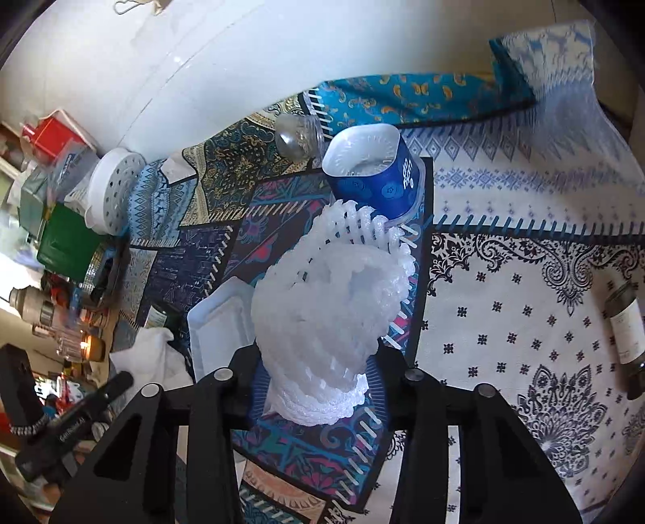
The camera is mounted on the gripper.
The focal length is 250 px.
[request] The point at <470, 84> — depth?
A: 0.125 m
B: 0.198 m
[reply] A
[request] In this picture, how far from the camera is the point at <209, 345>?
A: 0.380 m
B: 0.181 m
C: 0.087 m
D: 0.795 m
[reply] B
[request] Let me know the depth of the point at <463, 86>.
A: 0.089 m
B: 0.130 m
[reply] B
